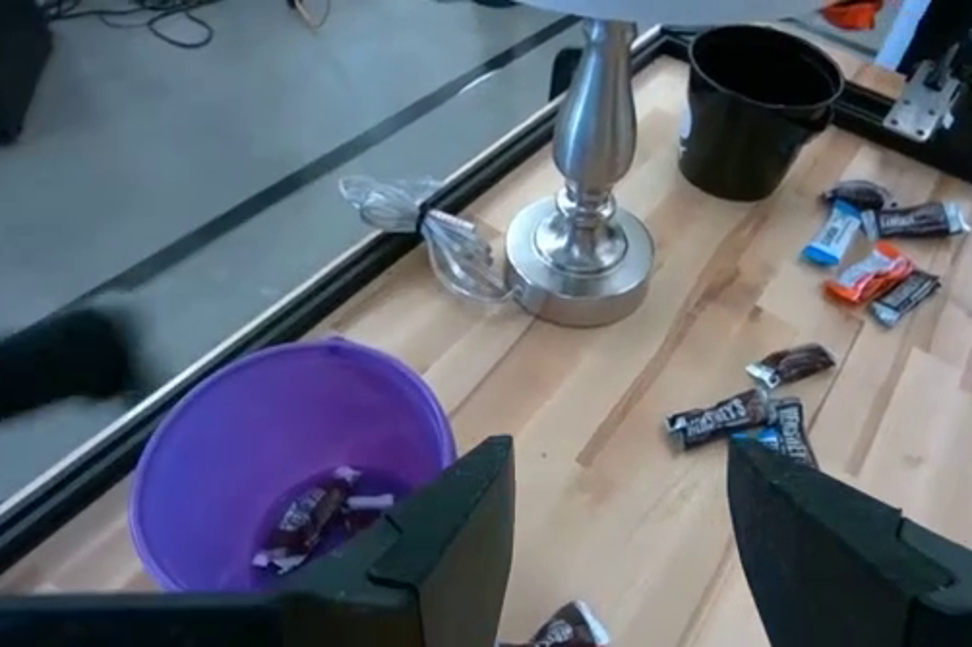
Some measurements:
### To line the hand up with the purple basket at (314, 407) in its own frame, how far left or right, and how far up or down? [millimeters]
Shift 163 mm to the left and 103 mm down.

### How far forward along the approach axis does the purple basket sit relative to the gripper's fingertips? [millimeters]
Roughly 245 mm ahead of the tips.

